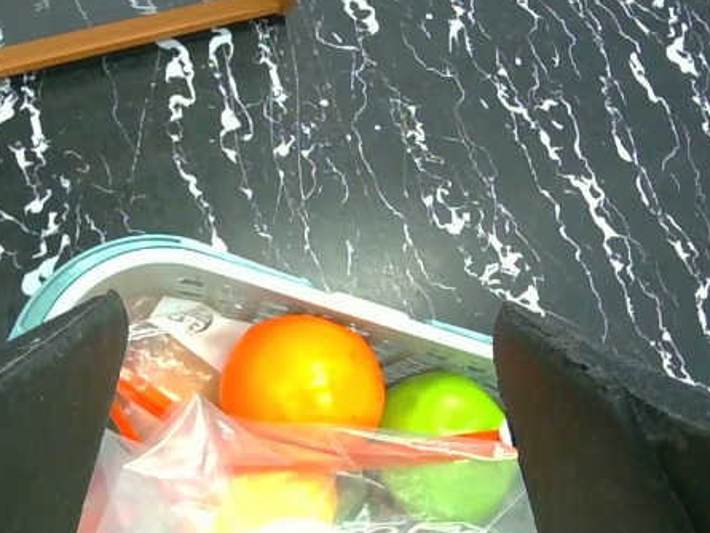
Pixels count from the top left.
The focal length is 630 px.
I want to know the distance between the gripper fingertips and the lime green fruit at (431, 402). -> 7.4 in from the fingertips.
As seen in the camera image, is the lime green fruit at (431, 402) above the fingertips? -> No.
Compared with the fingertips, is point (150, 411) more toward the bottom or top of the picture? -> Point (150, 411) is closer to the bottom edge than the fingertips.
